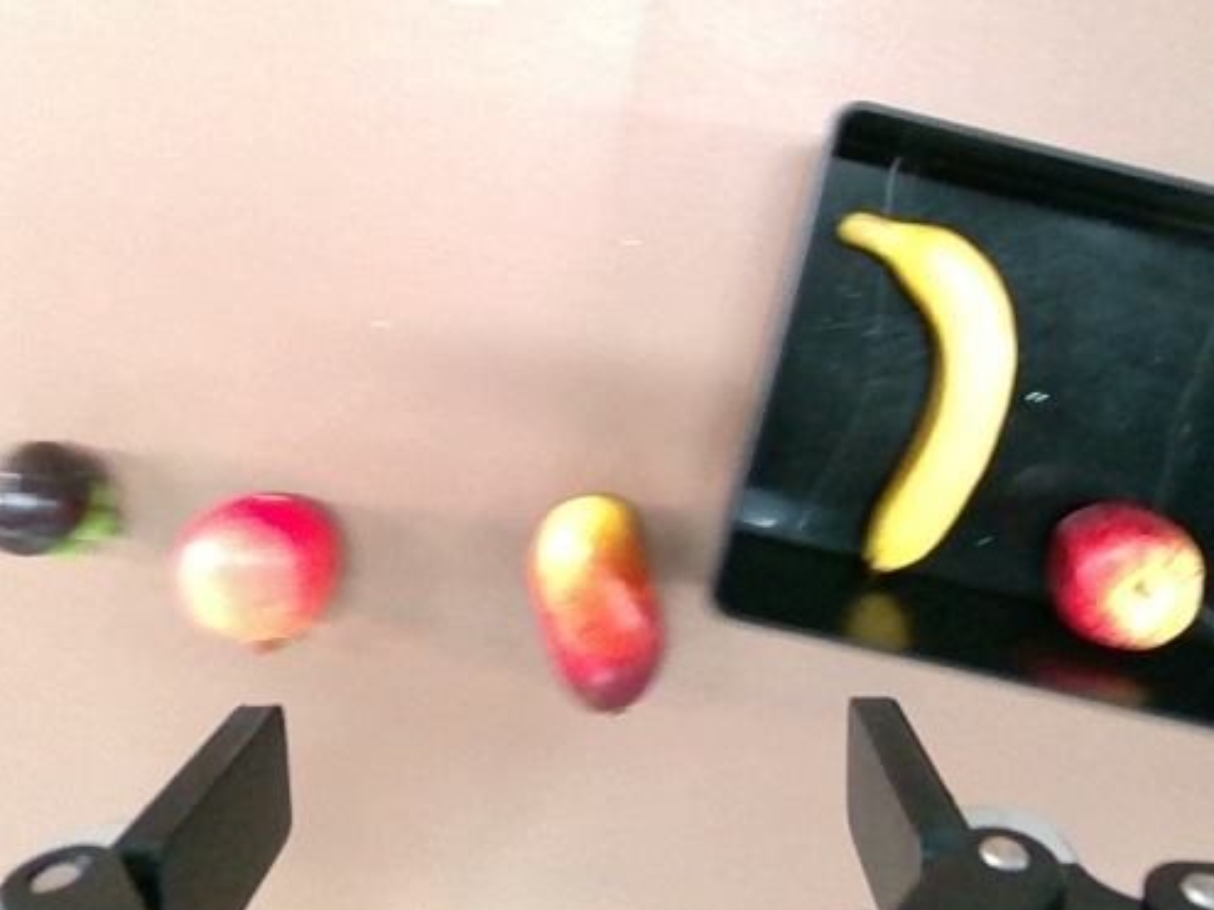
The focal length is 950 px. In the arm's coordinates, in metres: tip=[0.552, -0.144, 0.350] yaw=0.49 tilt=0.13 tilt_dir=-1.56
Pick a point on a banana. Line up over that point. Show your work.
Banana: pixel (938, 388)
Going straight down, the gripper lands at: (653, 342)
Gap right in the image ~ 0.154 m
Gap up in the image ~ -0.028 m
Image right, in the arm's axes = (cos(yaw), sin(yaw)) = (cos(0.49), sin(0.49)) = (0.882, 0.471)
Image up, in the arm's axes = (-sin(yaw), cos(yaw)) = (-0.471, 0.882)
Move = gap right * image right + gap up * image up = 0.154 * (0.882, 0.471) + (-0.028) * (-0.471, 0.882) = (0.149, 0.048) m
New position = tip + move = (0.552, -0.144) + (0.149, 0.048) = (0.701, -0.096) m
Length of the move = sqrt(0.149**2 + 0.048**2) = 0.157 m
Lined up to begin with (within 0.02 m)? 0.157 >= 0.02, so no
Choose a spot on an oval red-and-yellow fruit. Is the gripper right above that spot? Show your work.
Oval red-and-yellow fruit: pixel (599, 599)
Going straight down, the gripper lands at: (653, 342)
Gap right in the image ~ -0.029 m
Gap up in the image ~ -0.127 m
Image right, in the arm's axes = (cos(yaw), sin(yaw)) = (cos(0.49), sin(0.49)) = (0.882, 0.471)
Image up, in the arm's axes = (-sin(yaw), cos(yaw)) = (-0.471, 0.882)
Move = gap right * image right + gap up * image up = -0.029 * (0.882, 0.471) + (-0.127) * (-0.471, 0.882) = (0.034, -0.126) m
New position = tip + move = (0.552, -0.144) + (0.034, -0.126) = (0.586, -0.270) m
Length of the move = sqrt(0.034**2 + (-0.126)**2) = 0.131 m
Lined up (within 0.02 m)? 0.131 >= 0.02, so no
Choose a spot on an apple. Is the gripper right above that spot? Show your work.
Apple: pixel (1124, 575)
Going straight down, the gripper lands at: (653, 342)
Gap right in the image ~ 0.236 m
Gap up in the image ~ -0.111 m
Image right, in the arm's axes = (cos(yaw), sin(yaw)) = (cos(0.49), sin(0.49)) = (0.882, 0.471)
Image up, in the arm's axes = (-sin(yaw), cos(yaw)) = (-0.471, 0.882)
Move = gap right * image right + gap up * image up = 0.236 * (0.882, 0.471) + (-0.111) * (-0.471, 0.882) = (0.260, 0.013) m
New position = tip + move = (0.552, -0.144) + (0.260, 0.013) = (0.812, -0.131) m
Length of the move = sqrt(0.260**2 + 0.013**2) = 0.260 m
Lined up (within 0.02 m)? 0.260 >= 0.02, so no
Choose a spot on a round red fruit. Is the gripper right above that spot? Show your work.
Round red fruit: pixel (261, 562)
Going straight down, the gripper lands at: (653, 342)
Gap right in the image ~ -0.205 m
Gap up in the image ~ -0.104 m
Image right, in the arm's axes = (cos(yaw), sin(yaw)) = (cos(0.49), sin(0.49)) = (0.882, 0.471)
Image up, in the arm's axes = (-sin(yaw), cos(yaw)) = (-0.471, 0.882)
Move = gap right * image right + gap up * image up = -0.205 * (0.882, 0.471) + (-0.104) * (-0.471, 0.882) = (-0.132, -0.188) m
New position = tip + move = (0.552, -0.144) + (-0.132, -0.188) = (0.420, -0.332) m
Length of the move = sqrt((-0.132)**2 + (-0.188)**2) = 0.230 m
Lined up (within 0.02 m)? 0.230 >= 0.02, so no
